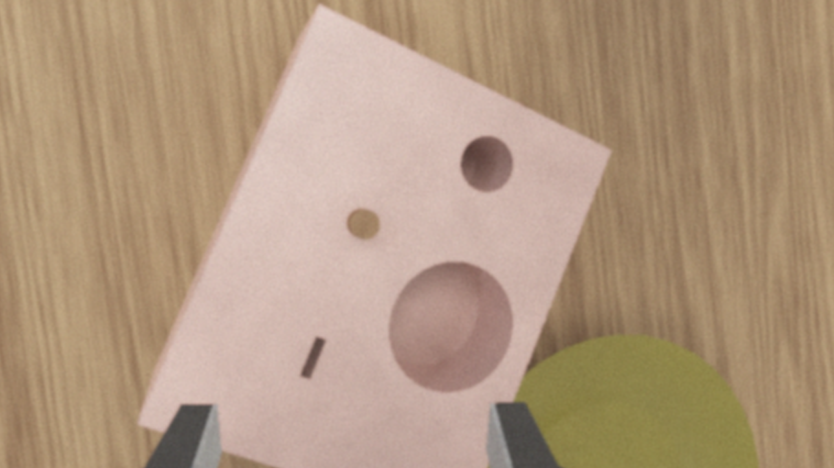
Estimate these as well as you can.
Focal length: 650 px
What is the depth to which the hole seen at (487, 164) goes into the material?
4 centimetres
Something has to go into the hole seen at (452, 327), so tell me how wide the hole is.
5 centimetres
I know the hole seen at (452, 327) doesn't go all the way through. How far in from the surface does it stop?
3 centimetres
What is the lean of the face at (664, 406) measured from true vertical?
64 deg
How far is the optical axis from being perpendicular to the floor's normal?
72 deg
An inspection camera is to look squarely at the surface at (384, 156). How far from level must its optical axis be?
90 deg
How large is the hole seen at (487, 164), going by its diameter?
2 centimetres
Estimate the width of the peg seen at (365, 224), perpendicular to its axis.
1 centimetre
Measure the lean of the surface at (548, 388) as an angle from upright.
77 deg
